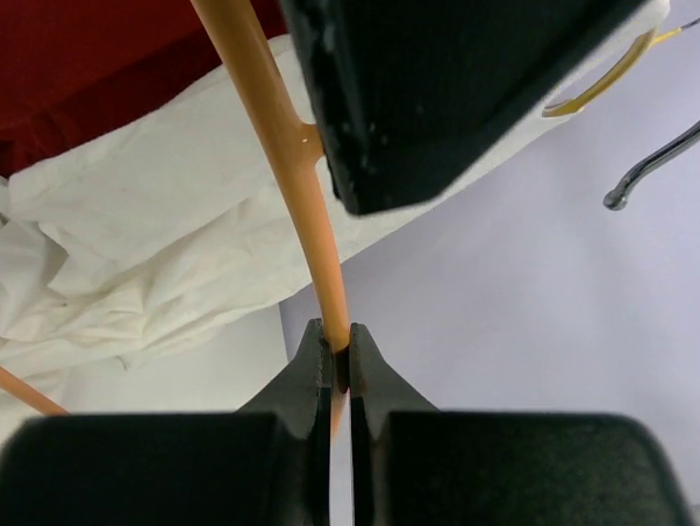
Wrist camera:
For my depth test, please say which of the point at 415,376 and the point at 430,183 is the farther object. point at 415,376
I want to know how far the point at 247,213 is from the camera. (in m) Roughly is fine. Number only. 0.30
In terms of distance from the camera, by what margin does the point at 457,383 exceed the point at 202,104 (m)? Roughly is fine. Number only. 0.37
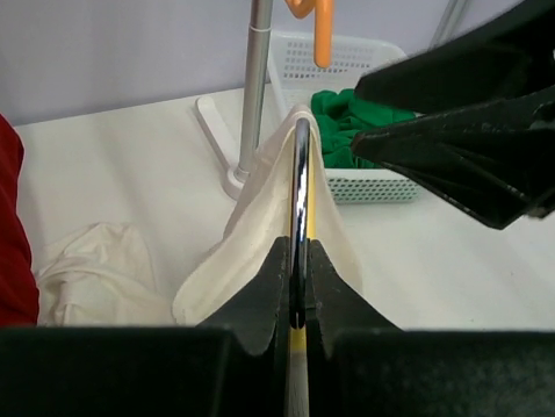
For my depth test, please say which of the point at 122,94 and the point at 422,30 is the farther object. point at 422,30
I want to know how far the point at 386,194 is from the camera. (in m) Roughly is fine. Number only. 0.66
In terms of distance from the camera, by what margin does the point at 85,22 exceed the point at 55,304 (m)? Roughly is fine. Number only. 0.15
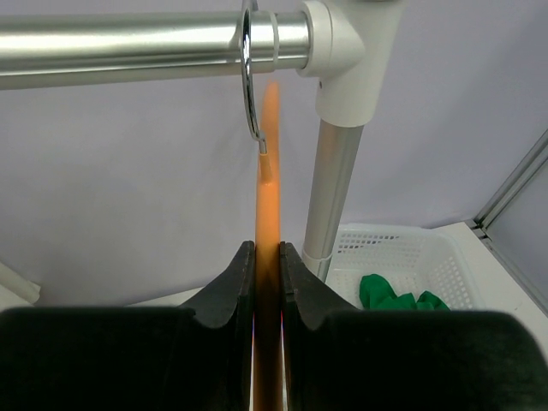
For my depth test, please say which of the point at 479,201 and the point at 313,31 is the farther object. point at 479,201
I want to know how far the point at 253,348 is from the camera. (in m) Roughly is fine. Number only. 0.12
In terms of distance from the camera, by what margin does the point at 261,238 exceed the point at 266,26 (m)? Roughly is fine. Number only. 0.04
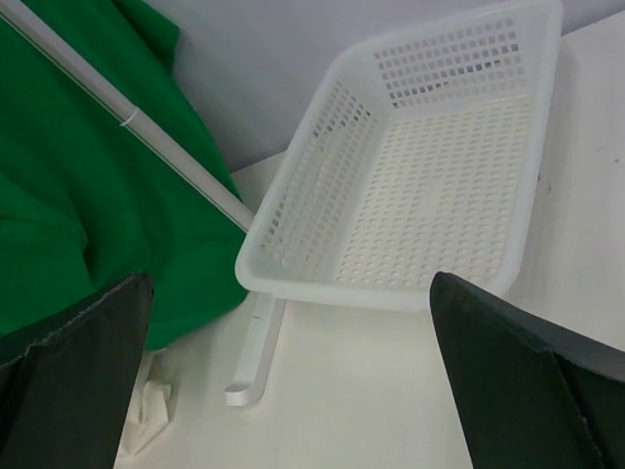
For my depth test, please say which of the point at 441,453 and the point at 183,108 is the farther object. point at 183,108
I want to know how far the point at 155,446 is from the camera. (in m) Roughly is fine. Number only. 0.54
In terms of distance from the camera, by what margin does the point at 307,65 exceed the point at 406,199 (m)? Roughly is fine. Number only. 0.09
